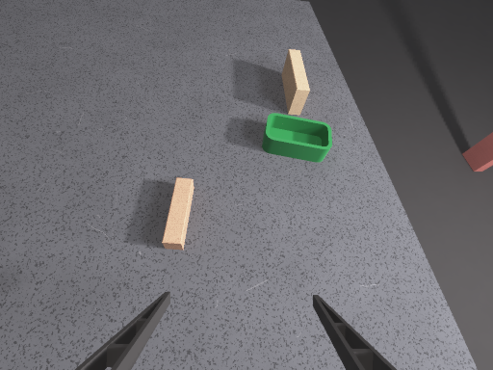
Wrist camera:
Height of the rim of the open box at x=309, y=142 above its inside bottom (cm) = 2 centimeters
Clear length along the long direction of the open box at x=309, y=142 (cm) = 7 centimeters
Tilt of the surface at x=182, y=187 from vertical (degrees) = 90°
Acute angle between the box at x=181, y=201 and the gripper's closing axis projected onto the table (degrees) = 89°
